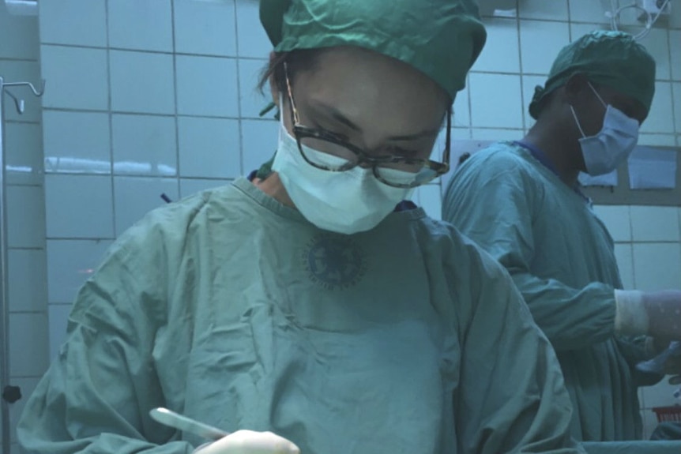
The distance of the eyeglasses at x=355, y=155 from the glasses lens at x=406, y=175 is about 0.2 feet.
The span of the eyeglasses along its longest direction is 0.5 feet.
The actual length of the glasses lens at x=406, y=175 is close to 0.2 feet.
